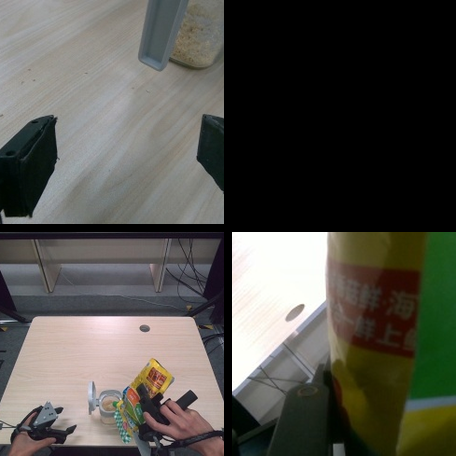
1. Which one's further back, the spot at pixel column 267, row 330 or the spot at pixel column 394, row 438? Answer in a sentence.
Between the spot at pixel column 394, row 438 and the spot at pixel column 267, row 330, the one that lies farther from the camera is the spot at pixel column 267, row 330.
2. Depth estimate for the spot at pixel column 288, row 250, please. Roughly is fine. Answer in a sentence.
The distance from the camera to the spot at pixel column 288, row 250 comes out to 14 inches.
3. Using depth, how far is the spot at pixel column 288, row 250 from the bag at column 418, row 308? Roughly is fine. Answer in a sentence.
Taking depth into account, the spot at pixel column 288, row 250 and the bag at column 418, row 308 are 13 inches apart.
